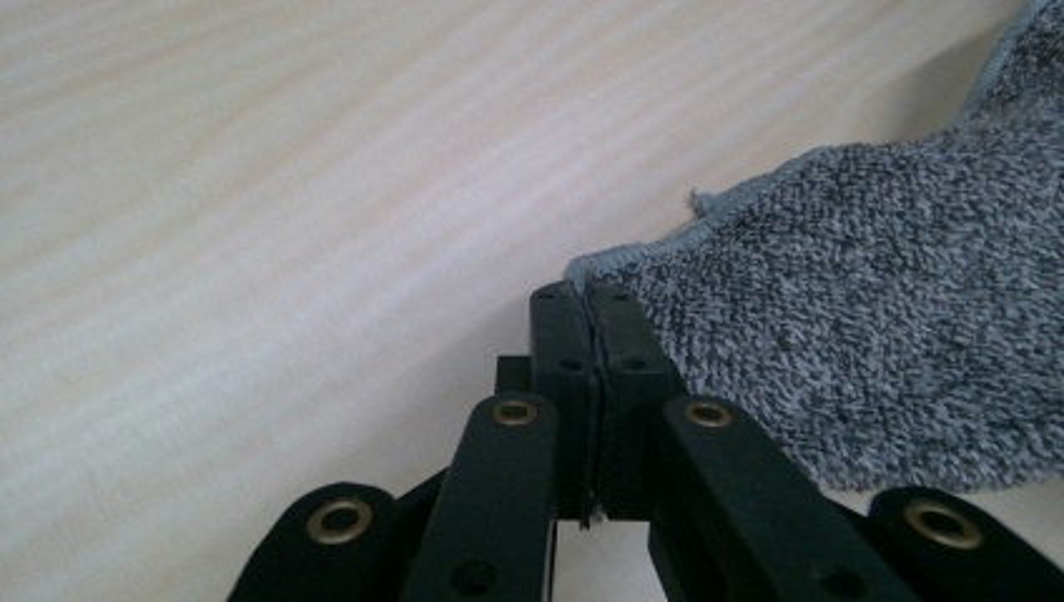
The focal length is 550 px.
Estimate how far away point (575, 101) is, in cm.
17.4
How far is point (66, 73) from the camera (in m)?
0.16
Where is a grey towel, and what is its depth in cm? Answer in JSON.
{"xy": [851, 297], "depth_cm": 13.7}
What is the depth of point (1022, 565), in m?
0.05
